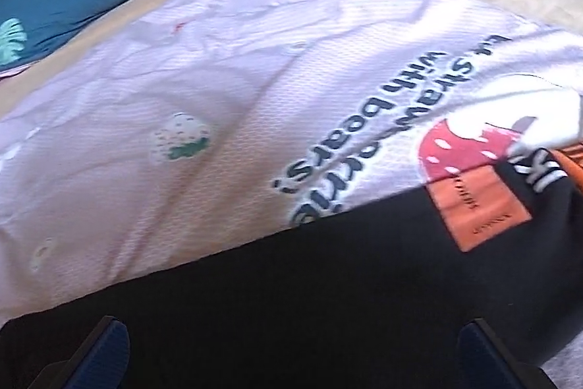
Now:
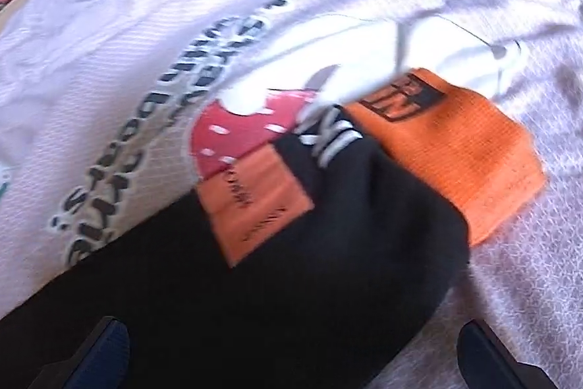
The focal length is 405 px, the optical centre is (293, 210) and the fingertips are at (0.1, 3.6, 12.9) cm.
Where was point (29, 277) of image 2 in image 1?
[242, 226]
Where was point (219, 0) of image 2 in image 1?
[428, 34]
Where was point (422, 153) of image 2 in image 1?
out of view
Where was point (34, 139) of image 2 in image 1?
[251, 106]
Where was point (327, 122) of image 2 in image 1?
[539, 160]
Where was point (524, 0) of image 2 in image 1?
out of view
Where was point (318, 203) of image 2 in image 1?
[534, 216]
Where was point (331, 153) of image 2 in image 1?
[545, 183]
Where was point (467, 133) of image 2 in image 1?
out of view
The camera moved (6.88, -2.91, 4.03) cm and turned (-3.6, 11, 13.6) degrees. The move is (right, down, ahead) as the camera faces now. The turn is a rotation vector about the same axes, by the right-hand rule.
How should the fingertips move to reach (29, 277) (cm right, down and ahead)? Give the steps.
Same point in image 1: (242, 226)
Lens distortion: too large to triangulate
Estimated depth ≈ 17.7 cm
Right of the camera ≈ -13.8 cm
Down from the camera ≈ 3.5 cm
From the fingertips = (right, down, depth) - fingertips = (-13.8, 3.5, 17.7) - (0.1, 3.6, 12.9) = (-13.9, -0.1, 4.8) cm
If I closed now, would that point be between the fingertips? no
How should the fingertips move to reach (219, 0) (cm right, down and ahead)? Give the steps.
Same point in image 1: (428, 34)
Lens distortion: too large to triangulate
Estimated depth ≈ 26.3 cm
Right of the camera ≈ -5.4 cm
Down from the camera ≈ -15.2 cm
From the fingertips = (right, down, depth) - fingertips = (-5.4, -15.2, 26.3) - (0.1, 3.6, 12.9) = (-5.5, -18.8, 13.4) cm
If I closed now, would that point be between the fingertips? no
